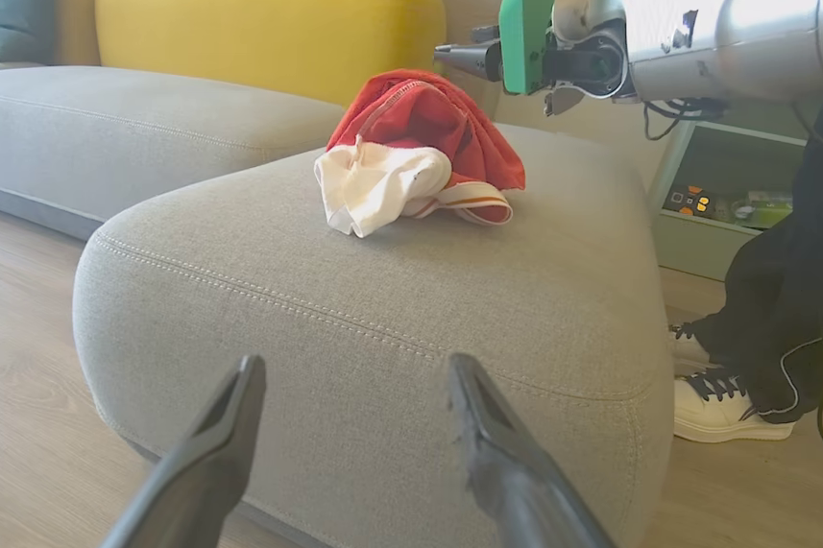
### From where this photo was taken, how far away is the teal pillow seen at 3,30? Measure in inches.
56.4 in

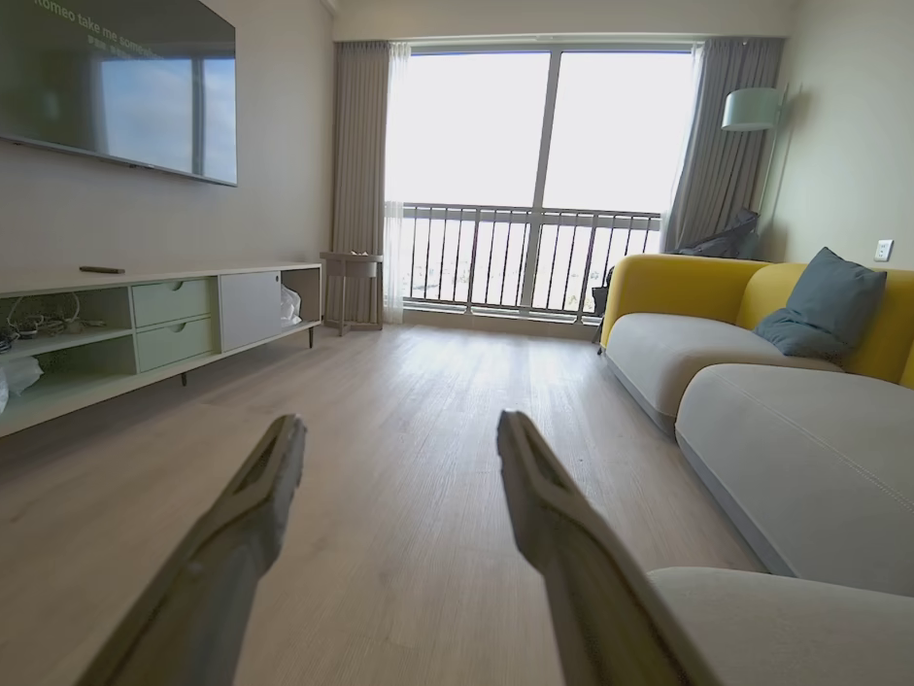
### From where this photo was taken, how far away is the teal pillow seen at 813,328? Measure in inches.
59.7 in

